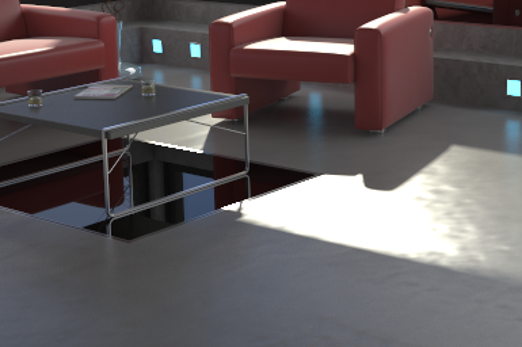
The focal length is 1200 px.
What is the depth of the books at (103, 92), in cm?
657.6
